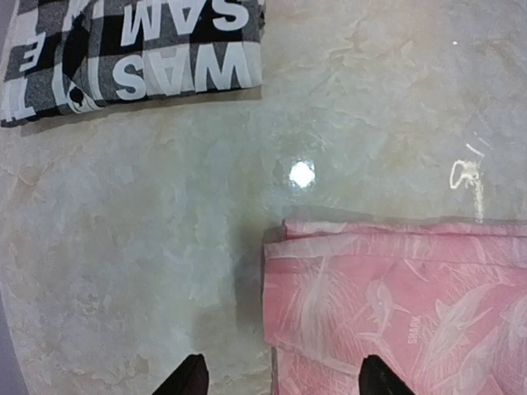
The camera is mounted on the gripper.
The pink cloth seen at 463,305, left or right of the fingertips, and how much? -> Right 15.4cm
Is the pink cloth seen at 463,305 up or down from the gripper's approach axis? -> Down
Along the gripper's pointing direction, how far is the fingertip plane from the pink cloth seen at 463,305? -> Roughly 11.0cm
